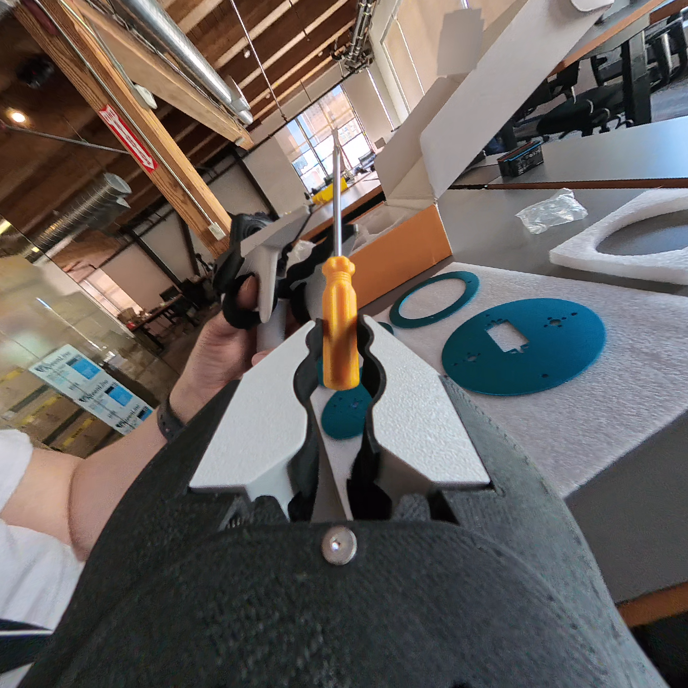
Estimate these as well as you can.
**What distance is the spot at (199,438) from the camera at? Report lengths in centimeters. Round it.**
about 7 centimeters

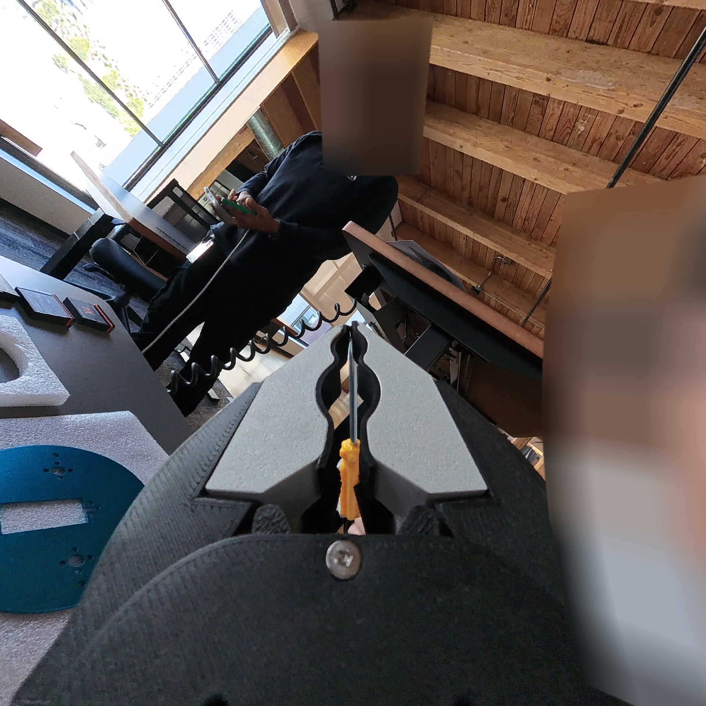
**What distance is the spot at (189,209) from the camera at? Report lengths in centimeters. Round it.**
about 203 centimeters

